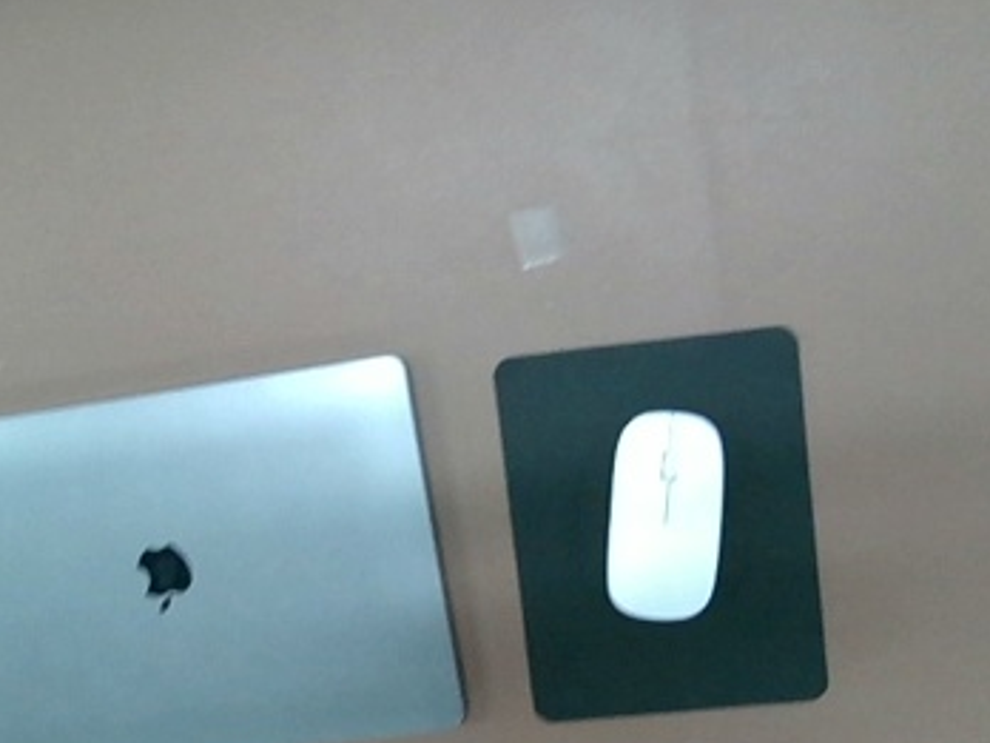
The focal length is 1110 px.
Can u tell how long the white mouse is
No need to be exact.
Roughly 4 in.
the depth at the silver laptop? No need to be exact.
Roughly 24 in.
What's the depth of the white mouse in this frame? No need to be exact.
Roughly 23 in.
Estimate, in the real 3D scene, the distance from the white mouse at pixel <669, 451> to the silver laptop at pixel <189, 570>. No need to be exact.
Roughly 11 in.
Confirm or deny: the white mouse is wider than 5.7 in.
No.
